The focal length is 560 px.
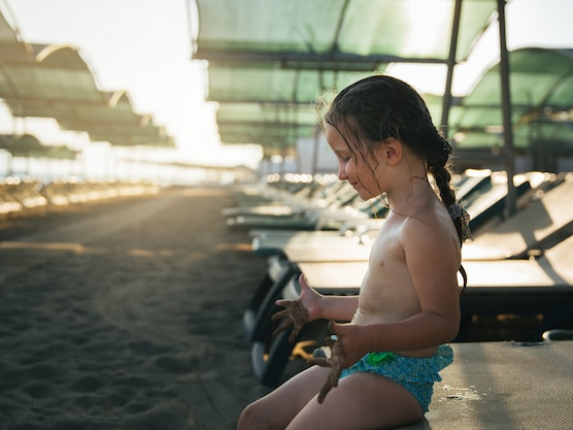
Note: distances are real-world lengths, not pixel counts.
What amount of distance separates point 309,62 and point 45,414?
5.57 meters

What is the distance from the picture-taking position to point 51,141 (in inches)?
967

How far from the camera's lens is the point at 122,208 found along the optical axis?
1672 centimetres

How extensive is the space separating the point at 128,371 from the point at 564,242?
2758 millimetres

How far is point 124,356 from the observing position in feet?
10.7

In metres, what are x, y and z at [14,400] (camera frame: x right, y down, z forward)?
(-1.27, 0.87, 2.61)

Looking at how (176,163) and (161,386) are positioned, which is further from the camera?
(176,163)

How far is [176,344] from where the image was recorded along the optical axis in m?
3.50

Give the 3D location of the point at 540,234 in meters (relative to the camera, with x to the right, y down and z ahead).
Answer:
(1.92, 0.15, 4.25)

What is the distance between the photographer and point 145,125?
19738 millimetres

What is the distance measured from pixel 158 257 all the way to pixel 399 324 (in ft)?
20.2

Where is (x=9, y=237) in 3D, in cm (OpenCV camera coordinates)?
(-446, 37, 901)

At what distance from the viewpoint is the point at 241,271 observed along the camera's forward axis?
6064 millimetres

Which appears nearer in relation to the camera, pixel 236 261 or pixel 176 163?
pixel 236 261

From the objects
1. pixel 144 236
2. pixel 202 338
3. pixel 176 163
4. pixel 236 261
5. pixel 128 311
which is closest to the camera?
pixel 202 338

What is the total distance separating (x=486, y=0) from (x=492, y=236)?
345cm

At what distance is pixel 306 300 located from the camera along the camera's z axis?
1469 millimetres

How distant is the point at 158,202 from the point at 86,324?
17.0 metres

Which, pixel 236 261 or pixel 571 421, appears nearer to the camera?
pixel 571 421

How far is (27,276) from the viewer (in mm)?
5568

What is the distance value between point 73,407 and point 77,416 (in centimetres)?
11

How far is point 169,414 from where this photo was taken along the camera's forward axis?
97.8 inches

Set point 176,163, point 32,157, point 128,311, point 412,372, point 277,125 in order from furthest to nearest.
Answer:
1. point 176,163
2. point 32,157
3. point 277,125
4. point 128,311
5. point 412,372
